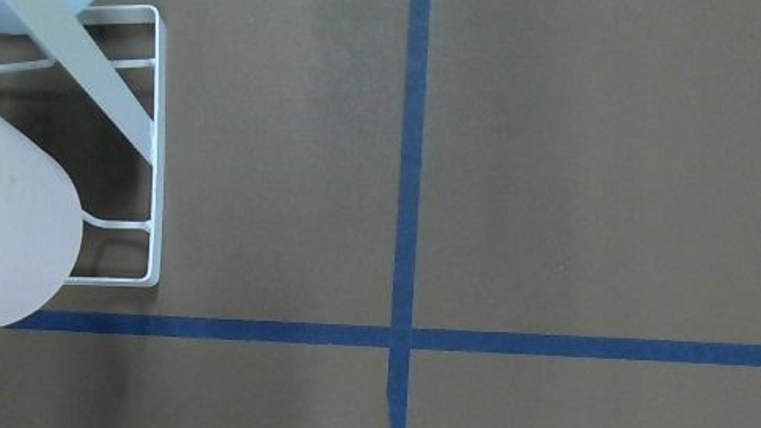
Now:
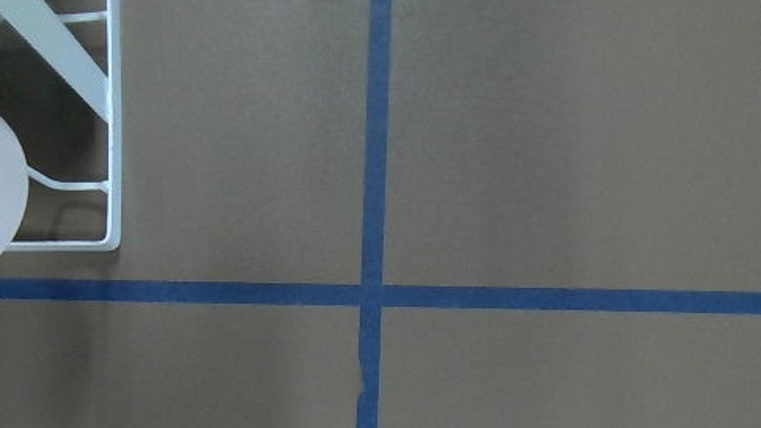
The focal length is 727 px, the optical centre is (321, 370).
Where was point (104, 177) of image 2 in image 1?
[147, 216]
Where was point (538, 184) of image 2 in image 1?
[564, 236]
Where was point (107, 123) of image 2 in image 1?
[152, 165]
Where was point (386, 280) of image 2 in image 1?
[415, 324]
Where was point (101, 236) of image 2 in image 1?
[141, 273]
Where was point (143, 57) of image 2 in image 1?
[187, 102]
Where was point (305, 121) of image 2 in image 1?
[341, 169]
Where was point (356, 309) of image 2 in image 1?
[385, 350]
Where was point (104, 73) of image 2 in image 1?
[150, 116]
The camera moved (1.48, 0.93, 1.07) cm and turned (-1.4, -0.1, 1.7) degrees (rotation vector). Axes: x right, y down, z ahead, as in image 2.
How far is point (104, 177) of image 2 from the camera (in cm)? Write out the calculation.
Match in image 1: (147, 216)
Lens distortion: small
With the camera's turn undone = (147, 216) rotated by (1.4, 0.1, -1.7) degrees = (143, 203)
Shift in x = 143 - 104 = 39 px
Pixels from centre = 143 - 321 = -178 px
Depth = (focal length · move right - pixels from centre · move ahead) / shift = (727 · 1.48 - (-178) · 1.07) / 39 = (1075.96 - (-190.46)) / 39 = 1266.42 / 39 = 32.5 cm
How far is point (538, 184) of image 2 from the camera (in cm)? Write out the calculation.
Match in image 1: (564, 236)
Lens distortion: small
With the camera's turn undone = (564, 236) rotated by (1.4, 0.1, -1.7) degrees = (562, 210)
Shift in y = 210 - 184 = 26 px
Pixels from centre = 210 - 370 = -160 px
Depth = (focal length · move down - pixels from centre · move ahead) / shift = (727 · 0.93 - (-160) · 1.07) / 26 = (676.11 - (-171.2)) / 26 = 847.31 / 26 = 32.6 cm
